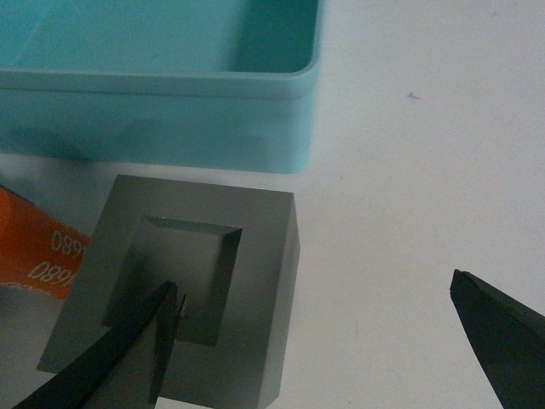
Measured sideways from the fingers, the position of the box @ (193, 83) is 5 cm to the left.
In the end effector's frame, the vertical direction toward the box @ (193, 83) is up.
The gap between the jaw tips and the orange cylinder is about 17 cm.
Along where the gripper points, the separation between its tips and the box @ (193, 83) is 10 cm.
